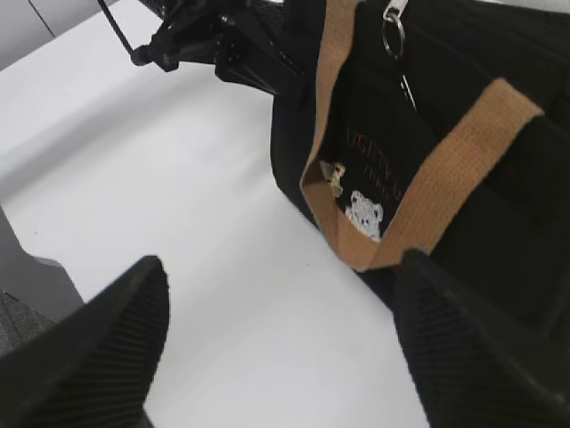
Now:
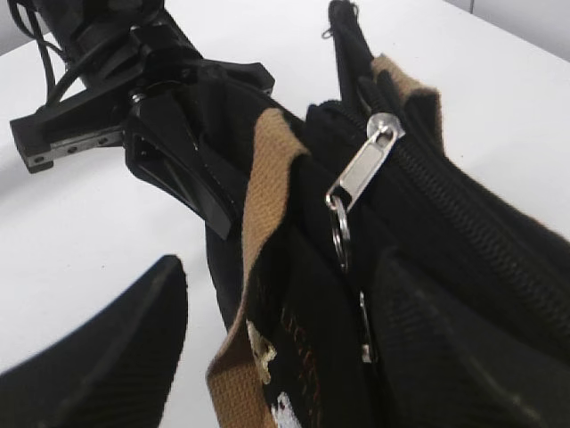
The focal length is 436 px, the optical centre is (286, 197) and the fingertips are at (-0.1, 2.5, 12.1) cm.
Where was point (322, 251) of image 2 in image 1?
[377, 64]
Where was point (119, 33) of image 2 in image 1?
out of view
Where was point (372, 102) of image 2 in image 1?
out of view
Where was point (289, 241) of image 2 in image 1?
[352, 74]
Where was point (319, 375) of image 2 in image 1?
[388, 158]
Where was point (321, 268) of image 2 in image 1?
[378, 81]
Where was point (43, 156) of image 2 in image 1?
[175, 56]
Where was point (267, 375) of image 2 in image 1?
[339, 189]
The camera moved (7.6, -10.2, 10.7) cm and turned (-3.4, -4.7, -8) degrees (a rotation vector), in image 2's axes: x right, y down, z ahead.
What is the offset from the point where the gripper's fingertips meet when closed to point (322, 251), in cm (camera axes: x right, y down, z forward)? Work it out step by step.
In image 1: (377, 64)
Lens distortion: small
Without the rotation = (377, 64) rotated by (3.4, 4.7, 8) degrees = (438, 49)
Shift in y = 49 − 251 = -202 px
Pixels from centre = 49 − 197 = -148 px
Depth = (focal length × move down − pixels from centre × move ahead) ÷ shift = (436 × (-10.2) − (-148) × 10.7) ÷ (-202) = (-4447.2 − (-1583.6)) ÷ (-202) = -2863.6 ÷ (-202) = 14.2 cm
Right of the camera = (x − centre x) × depth ÷ focal length = (322 − 286) × 14.2 ÷ 436 = 1.2 cm
Down from the camera = (y − centre y) × depth ÷ focal length = (251 − 197) × 14.2 ÷ 436 = 1.8 cm
Offset = (right, down, depth) − fingertips = (1.2, 1.8, 14.2) − (-0.1, 2.5, 12.1) = (1.3, -0.7, 2.1) cm
Would closing now pinch that exact spot? no
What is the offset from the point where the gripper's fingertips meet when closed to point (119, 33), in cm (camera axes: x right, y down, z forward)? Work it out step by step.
In image 1: out of view, so can't triangulate
Depth by eye ≈ 21.4 cm
Right of the camera = (x − centre x) × depth ÷ focal length = (119 − 286) × 21.4 ÷ 436 = -8.2 cm
Down from the camera = (y − centre y) × depth ÷ focal length = (33 − 197) × 21.4 ÷ 436 = -8.0 cm
Offset = (right, down, depth) − fingertips = (-8.2, -8.0, 21.4) − (-0.1, 2.5, 12.1) = (-8.1, -10.5, 9.3) cm
Would closing now pinch that exact spot? no
